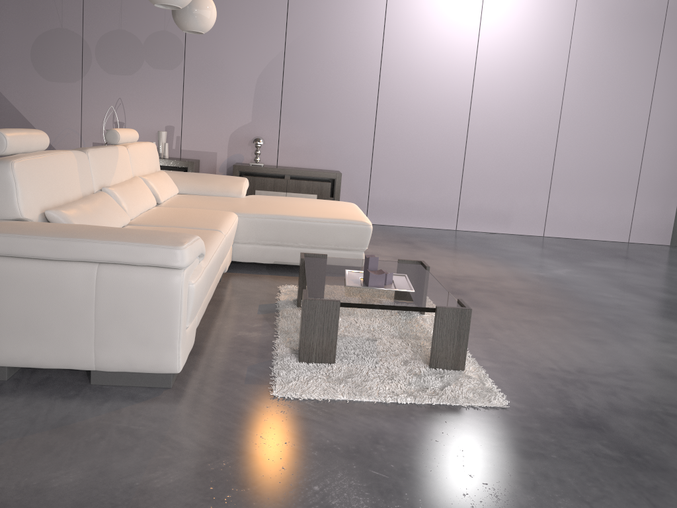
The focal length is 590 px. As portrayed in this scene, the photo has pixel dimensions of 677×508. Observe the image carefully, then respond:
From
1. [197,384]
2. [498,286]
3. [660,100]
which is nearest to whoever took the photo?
[197,384]

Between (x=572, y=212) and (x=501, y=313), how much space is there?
3586 millimetres

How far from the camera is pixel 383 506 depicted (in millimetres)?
1538

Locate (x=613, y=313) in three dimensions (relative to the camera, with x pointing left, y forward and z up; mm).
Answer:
(-1700, 3614, -544)

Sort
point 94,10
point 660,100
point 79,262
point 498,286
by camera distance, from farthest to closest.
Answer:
point 660,100
point 94,10
point 498,286
point 79,262

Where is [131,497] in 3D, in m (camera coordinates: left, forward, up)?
(0.53, 1.49, -0.69)

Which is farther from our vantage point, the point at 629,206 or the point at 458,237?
the point at 629,206

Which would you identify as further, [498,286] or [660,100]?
[660,100]

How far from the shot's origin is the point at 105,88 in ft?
19.4

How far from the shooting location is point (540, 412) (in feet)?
7.10

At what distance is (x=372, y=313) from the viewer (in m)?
3.15

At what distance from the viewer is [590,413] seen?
2.19 m

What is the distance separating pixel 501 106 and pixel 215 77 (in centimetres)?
301

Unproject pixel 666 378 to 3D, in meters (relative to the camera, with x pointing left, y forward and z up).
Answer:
(-1.46, 2.61, -0.68)

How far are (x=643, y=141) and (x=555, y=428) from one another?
17.6 feet

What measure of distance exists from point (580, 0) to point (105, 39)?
16.0 ft

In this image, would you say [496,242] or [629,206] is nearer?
[496,242]

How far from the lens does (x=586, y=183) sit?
6466 millimetres

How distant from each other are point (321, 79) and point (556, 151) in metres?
2.66

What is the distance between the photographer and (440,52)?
20.0 feet

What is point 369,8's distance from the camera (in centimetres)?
598

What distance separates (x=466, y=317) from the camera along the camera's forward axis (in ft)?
7.97

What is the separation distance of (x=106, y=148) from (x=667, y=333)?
330 cm
